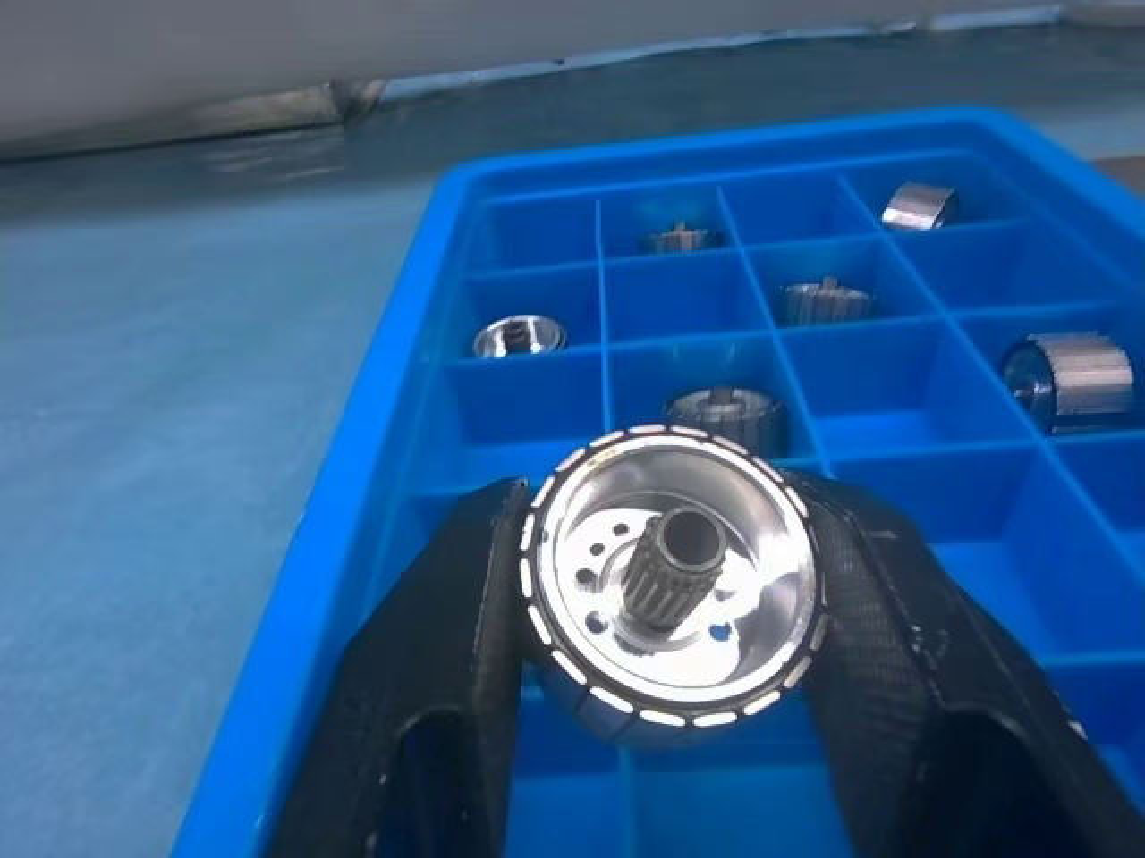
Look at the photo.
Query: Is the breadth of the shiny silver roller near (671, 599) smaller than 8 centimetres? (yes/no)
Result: yes
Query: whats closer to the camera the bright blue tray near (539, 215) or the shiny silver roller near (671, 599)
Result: shiny silver roller
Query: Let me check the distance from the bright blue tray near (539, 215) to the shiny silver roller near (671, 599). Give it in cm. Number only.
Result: 24.5
